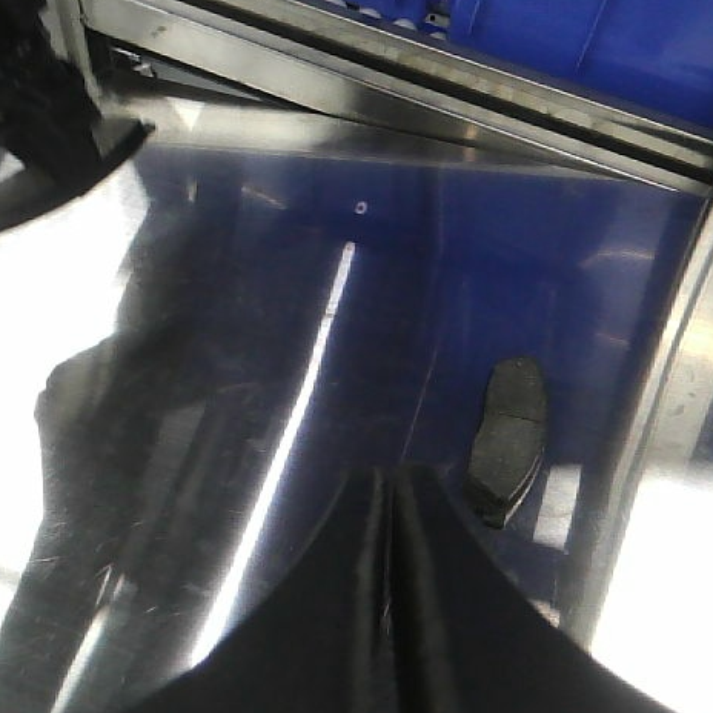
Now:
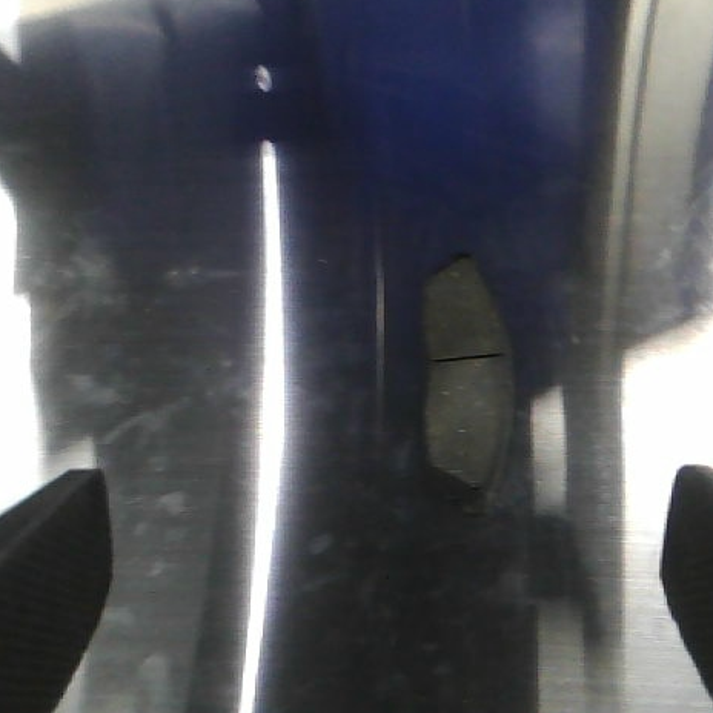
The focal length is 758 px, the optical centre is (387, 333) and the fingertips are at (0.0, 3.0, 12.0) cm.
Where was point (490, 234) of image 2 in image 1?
[549, 355]
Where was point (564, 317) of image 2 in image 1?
[596, 423]
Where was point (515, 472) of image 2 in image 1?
[530, 508]
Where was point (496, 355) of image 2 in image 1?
[539, 422]
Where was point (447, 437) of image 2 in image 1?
[487, 460]
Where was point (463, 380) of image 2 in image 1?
[509, 429]
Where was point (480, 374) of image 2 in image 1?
[523, 429]
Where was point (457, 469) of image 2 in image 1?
[489, 482]
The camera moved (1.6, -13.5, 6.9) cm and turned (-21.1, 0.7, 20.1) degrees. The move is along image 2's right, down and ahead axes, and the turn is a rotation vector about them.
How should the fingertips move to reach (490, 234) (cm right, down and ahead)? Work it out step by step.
Match in image 1: (549, 355)
Lens distortion: small
Without the rotation = (549, 355) rotated by (21.1, -0.7, -20.1) degrees = (497, 10)
Shift in y = 10 - 234 = -224 px
Pixels from centre = 10 - 333 = -323 px
Depth = (focal length × move down - pixels from centre × move ahead) / shift = (758 × (-13.5) - (-323) × 6.9) / (-224) = (-10233 - (-2228.7)) / (-224) = -8004.3 / (-224) = 35.7 cm
Right of the camera = (x - centre x) × depth / focal length = (490 - 387) × 35.7 / 758 = 4.9 cm
Down from the camera = (y - centre y) × depth / focal length = (234 - 333) × 35.7 / 758 = -4.7 cm
Offset = (right, down, depth) - fingertips = (4.9, -4.7, 35.7) - (0.0, 3.0, 12.0) = (4.9, -7.7, 23.7) cm
Is that point where the fingertips would close? no
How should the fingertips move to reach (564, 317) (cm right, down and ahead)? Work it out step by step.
Match in image 1: (596, 423)
Lens distortion: small
Without the rotation = (596, 423) rotated by (21.1, -0.7, -20.1) degrees = (563, 65)
Shift in y = 65 - 317 = -252 px
Pixels from centre = 65 - 333 = -268 px
Depth = (focal length × move down - pixels from centre × move ahead) / shift = (758 × (-13.5) - (-268) × 6.9) / (-252) = (-10233 - (-1849.2)) / (-252) = -8383.8 / (-252) = 33.3 cm
Right of the camera = (x - centre x) × depth / focal length = (564 - 387) × 33.3 / 758 = 7.8 cm
Down from the camera = (y - centre y) × depth / focal length = (317 - 333) × 33.3 / 758 = -0.7 cm
Offset = (right, down, depth) - fingertips = (7.8, -0.7, 33.3) - (0.0, 3.0, 12.0) = (7.8, -3.7, 21.3) cm
Is that point where the fingertips would close? no
